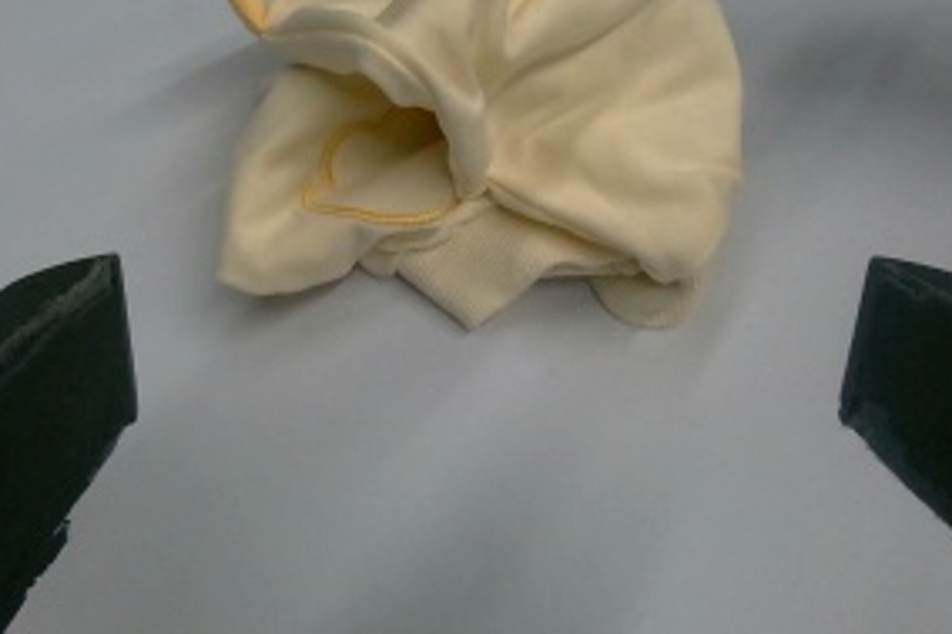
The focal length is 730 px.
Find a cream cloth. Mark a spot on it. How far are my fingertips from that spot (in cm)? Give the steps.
Where the fingertips would meet: pixel (488, 273), depth ≈ 11.2 cm
Cream cloth: pixel (487, 145), depth ≈ 20.6 cm
Ahead = object depth − fingertip depth = 20.6 − 11.2 = 9.4 cm
Right of the fingertips ≈ 0.9 cm
Down from the fingertips ≈ -3.0 cm
Total distance = √(ahead² + right² + down²) = √(9.4² + 0.9² + (-3.0)²) = 9.9 cm
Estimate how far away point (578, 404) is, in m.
0.212
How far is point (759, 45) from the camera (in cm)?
36.7
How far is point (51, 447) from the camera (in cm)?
6.8
